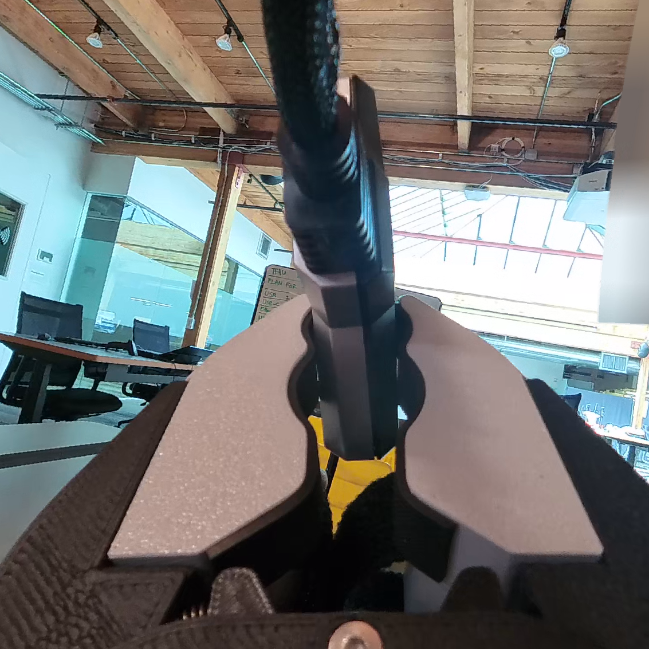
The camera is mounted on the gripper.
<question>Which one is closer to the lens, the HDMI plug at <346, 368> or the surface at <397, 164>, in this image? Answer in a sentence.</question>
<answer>Out of the HDMI plug at <346, 368> and the surface at <397, 164>, closest to the camera is the HDMI plug at <346, 368>.</answer>
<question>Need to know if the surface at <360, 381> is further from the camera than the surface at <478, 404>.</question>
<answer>yes</answer>
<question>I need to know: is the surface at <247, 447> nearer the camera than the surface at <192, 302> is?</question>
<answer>yes</answer>
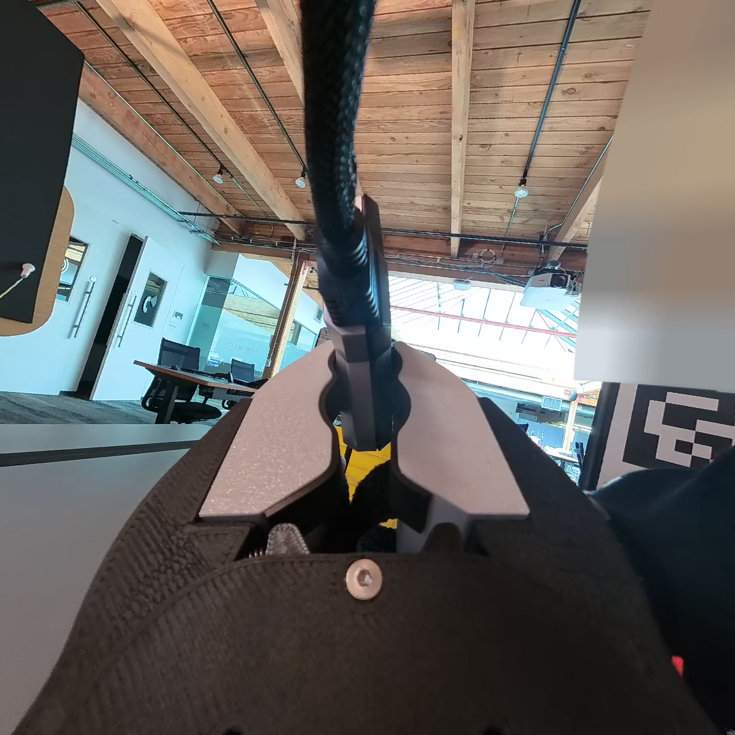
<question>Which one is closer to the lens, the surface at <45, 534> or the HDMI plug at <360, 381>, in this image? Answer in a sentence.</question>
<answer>Out of the surface at <45, 534> and the HDMI plug at <360, 381>, closest to the camera is the HDMI plug at <360, 381>.</answer>
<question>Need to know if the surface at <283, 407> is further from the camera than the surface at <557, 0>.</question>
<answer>no</answer>
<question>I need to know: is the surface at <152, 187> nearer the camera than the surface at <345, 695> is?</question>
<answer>no</answer>
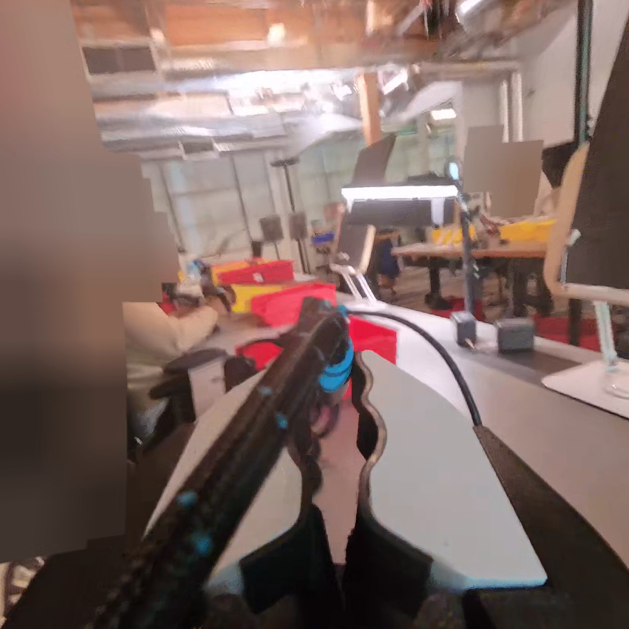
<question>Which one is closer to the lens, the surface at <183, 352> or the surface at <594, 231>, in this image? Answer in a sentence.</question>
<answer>Out of the surface at <183, 352> and the surface at <594, 231>, closest to the camera is the surface at <594, 231>.</answer>
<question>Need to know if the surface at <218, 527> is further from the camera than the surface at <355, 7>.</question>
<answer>no</answer>
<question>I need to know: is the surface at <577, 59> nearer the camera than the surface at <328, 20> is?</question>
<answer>yes</answer>
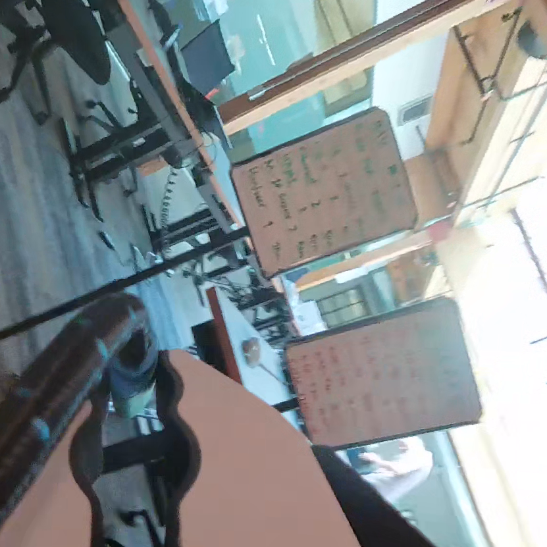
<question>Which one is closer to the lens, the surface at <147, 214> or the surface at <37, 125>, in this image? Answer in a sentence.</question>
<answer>Out of the surface at <147, 214> and the surface at <37, 125>, closest to the camera is the surface at <37, 125>.</answer>
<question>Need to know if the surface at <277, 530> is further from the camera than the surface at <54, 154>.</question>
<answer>no</answer>
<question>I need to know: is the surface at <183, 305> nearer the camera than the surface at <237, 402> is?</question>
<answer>no</answer>
